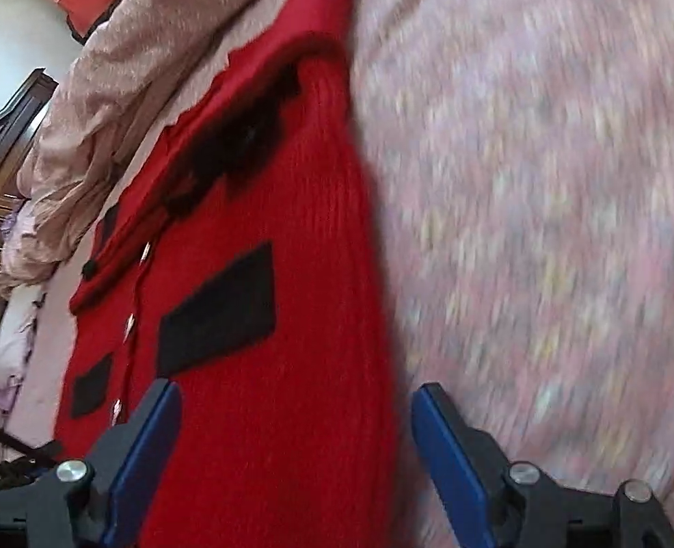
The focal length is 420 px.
Depth reading at the point at (120, 161)?
65.3 centimeters
Who's closer to the camera, the point at (228, 27) or the point at (298, 398)?
the point at (298, 398)
Report the depth value at the point at (538, 295).
10.7 centimeters
What's the camera's distance to the point at (395, 243)?
15.2 centimeters
distance from camera to the point at (217, 205)?
25.7 centimeters
Could you estimate how far the point at (612, 458) is from the camera?
7.6 centimeters
